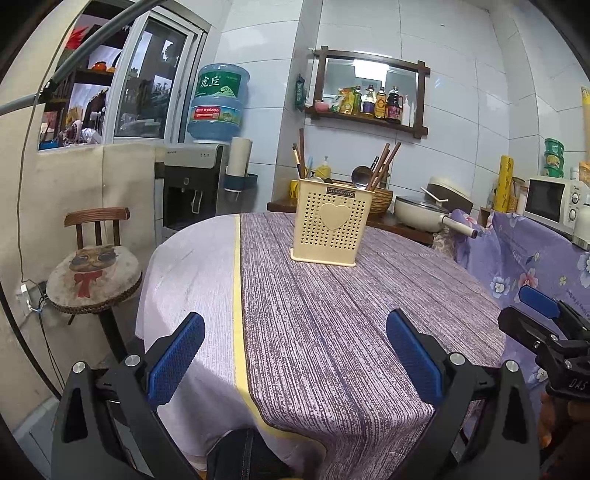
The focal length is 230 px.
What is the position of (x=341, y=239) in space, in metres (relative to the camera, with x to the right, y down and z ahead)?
(0.088, -0.016, 0.430)

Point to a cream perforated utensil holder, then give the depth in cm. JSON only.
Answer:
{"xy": [331, 222], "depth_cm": 41.0}

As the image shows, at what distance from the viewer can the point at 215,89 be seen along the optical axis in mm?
767

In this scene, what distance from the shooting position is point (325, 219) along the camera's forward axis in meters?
0.407

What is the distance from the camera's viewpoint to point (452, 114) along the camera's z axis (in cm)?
101.2

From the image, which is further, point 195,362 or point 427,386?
point 195,362

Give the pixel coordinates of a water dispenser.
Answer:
(199, 184)

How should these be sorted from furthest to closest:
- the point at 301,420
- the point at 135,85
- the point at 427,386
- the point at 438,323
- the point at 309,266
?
1. the point at 135,85
2. the point at 309,266
3. the point at 438,323
4. the point at 301,420
5. the point at 427,386

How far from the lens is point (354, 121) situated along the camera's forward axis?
1.228 m

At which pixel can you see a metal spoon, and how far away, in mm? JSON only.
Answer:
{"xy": [362, 176], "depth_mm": 427}

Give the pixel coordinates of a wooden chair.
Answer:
[94,266]

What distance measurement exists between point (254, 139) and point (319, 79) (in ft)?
2.176

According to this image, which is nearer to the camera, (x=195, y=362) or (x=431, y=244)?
(x=195, y=362)

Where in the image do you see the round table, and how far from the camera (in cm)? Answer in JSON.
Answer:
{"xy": [332, 314], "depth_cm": 28.5}

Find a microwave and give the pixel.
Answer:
[555, 201]

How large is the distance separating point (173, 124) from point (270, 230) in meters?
0.873

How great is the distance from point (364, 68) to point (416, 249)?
4.131 feet

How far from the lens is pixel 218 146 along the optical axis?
31.79 inches

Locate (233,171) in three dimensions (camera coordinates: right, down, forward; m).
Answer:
(-0.260, -0.317, 0.884)

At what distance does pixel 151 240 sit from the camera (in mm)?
945

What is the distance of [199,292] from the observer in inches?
11.20

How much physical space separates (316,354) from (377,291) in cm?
18.6

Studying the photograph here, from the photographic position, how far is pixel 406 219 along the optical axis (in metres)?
0.934
